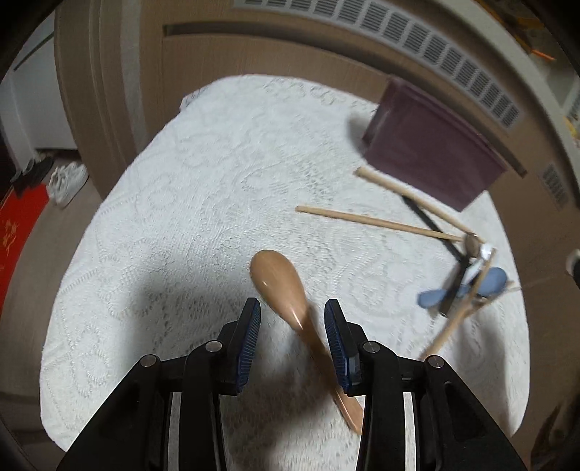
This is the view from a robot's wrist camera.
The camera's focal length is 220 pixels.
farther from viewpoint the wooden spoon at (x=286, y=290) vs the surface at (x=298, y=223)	surface at (x=298, y=223)
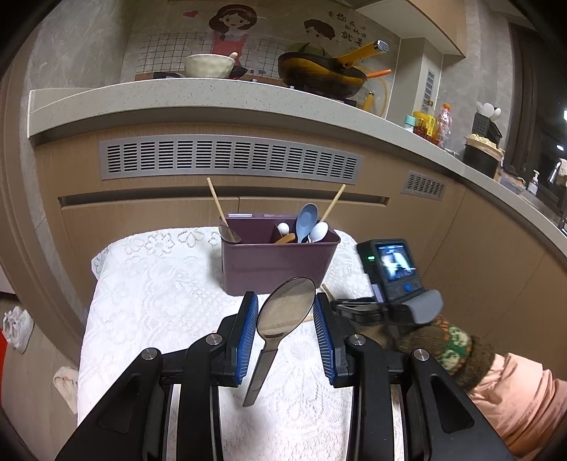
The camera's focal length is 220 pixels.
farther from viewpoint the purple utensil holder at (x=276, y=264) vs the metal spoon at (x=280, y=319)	purple utensil holder
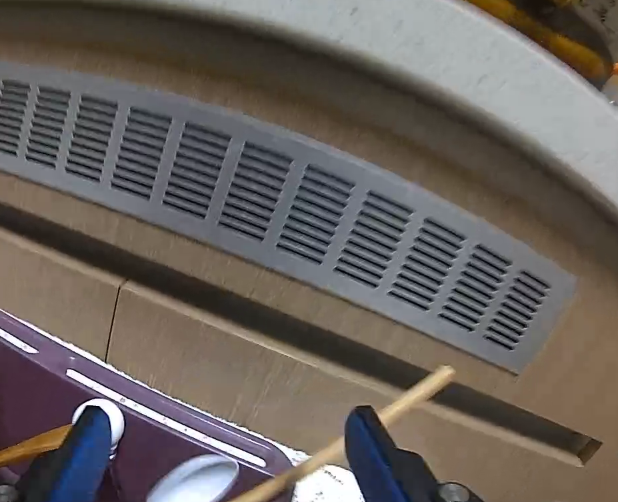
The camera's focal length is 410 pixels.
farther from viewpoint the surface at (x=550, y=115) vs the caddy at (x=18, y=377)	surface at (x=550, y=115)
